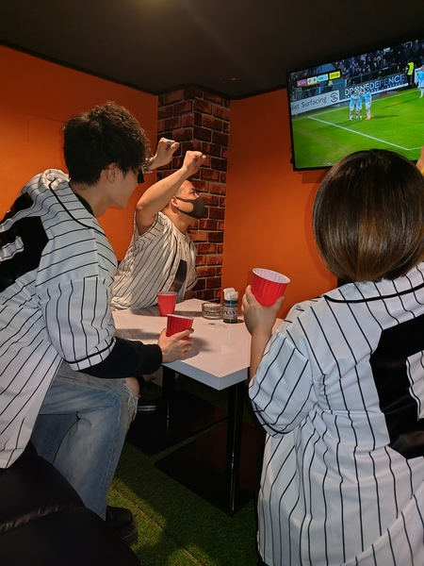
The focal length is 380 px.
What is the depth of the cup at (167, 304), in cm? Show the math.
Edge pixels: (166, 291), (166, 316)
Actual size ≈ 13.0 cm
Size in pixels = 316 - 291 = 25 px
Depth = focal length × actual size / size in pixels = 380 × 13.0 / 25 = 197.6 cm
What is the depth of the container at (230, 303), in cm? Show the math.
Edge pixels: (230, 287), (230, 323)
Actual size ≈ 18.1 cm
Size in pixels = 323 - 287 = 36 px
Depth = focal length × actual size / size in pixels = 380 × 18.1 / 36 = 191.1 cm
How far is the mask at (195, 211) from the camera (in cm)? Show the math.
Edge pixels: (176, 208), (205, 208)
Actual size ≈ 14.0 cm
Size in pixels = 205 - 176 = 29 px
Depth = focal length × actual size / size in pixels = 380 × 14.0 / 29 = 183.4 cm
